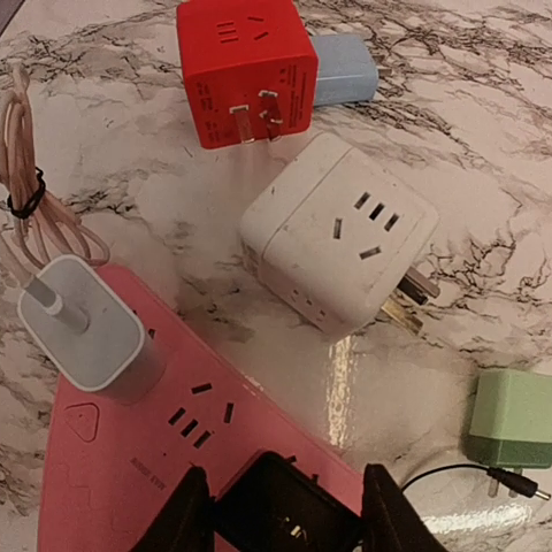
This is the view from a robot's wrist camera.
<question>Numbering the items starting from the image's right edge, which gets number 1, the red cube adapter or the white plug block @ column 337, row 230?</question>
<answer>the white plug block</answer>
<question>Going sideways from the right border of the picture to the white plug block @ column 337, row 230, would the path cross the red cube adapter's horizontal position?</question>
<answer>no</answer>
